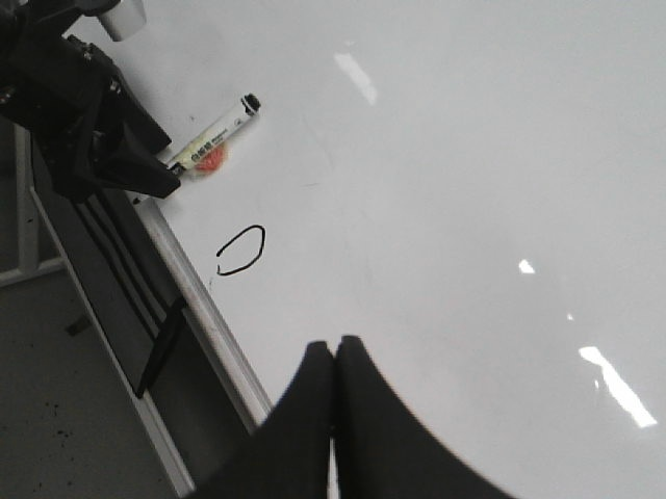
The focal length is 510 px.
In this image, the depth of point [532, 315] is roughly 32.6 cm.
In this image, the depth of point [209, 257] is roughly 42.5 cm.
In this image, the depth of point [316, 186] is roughly 39.3 cm.
In this image, the depth of point [130, 38] is roughly 47.3 cm.
